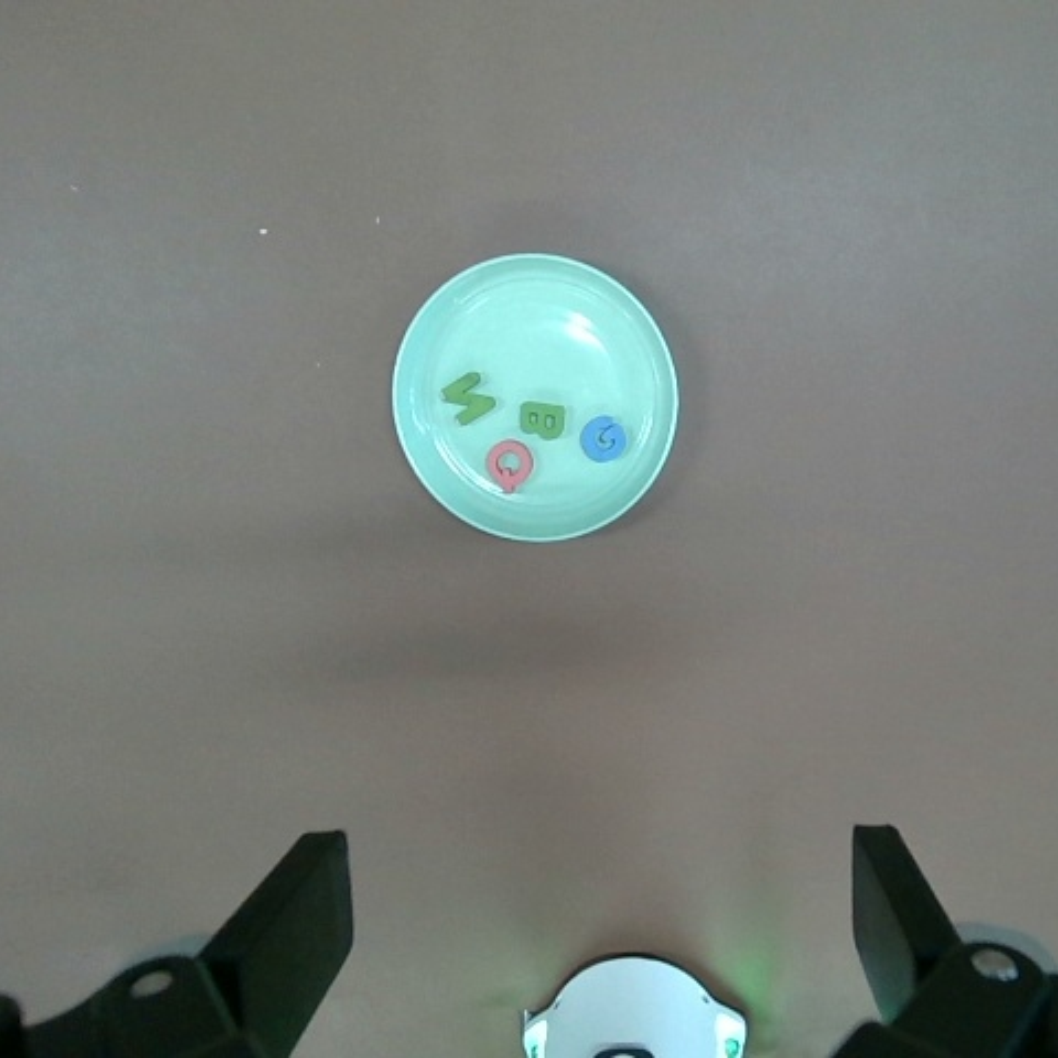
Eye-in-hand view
<question>narrower than 4 inches, the green plate? Return a boolean.</question>
<answer>False</answer>
